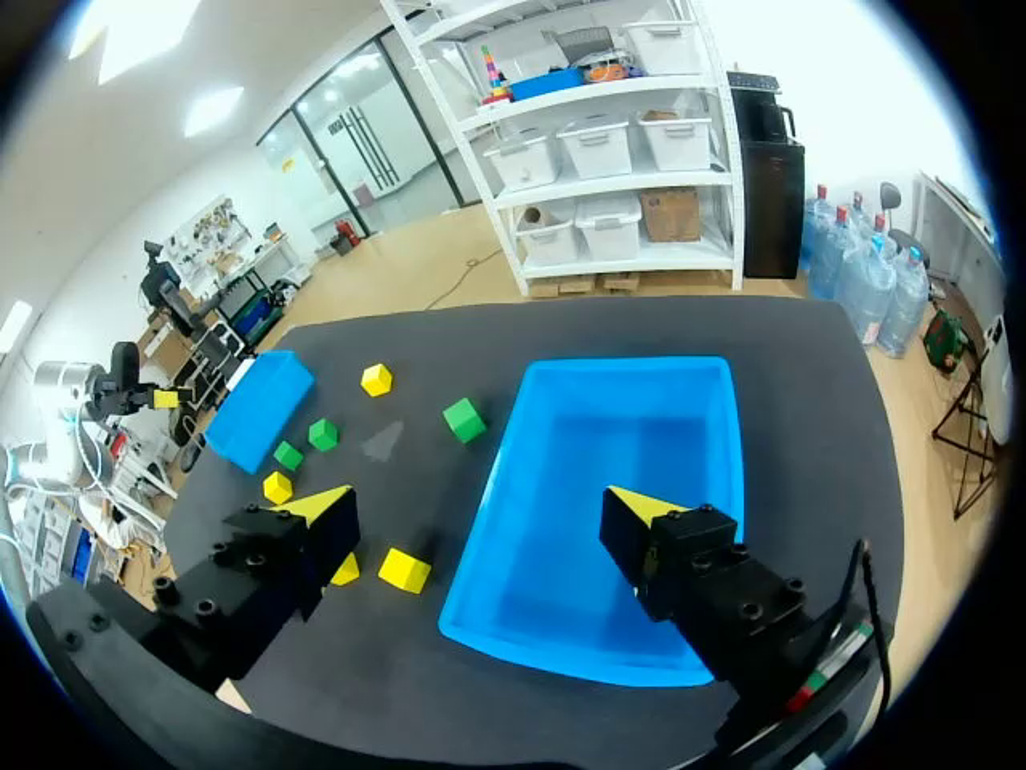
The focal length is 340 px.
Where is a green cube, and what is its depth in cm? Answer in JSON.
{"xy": [460, 416], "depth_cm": 34.4}
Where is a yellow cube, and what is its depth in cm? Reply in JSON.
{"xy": [401, 570], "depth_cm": 24.7}
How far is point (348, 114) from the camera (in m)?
2.797
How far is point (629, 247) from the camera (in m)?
1.379
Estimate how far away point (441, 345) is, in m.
0.493
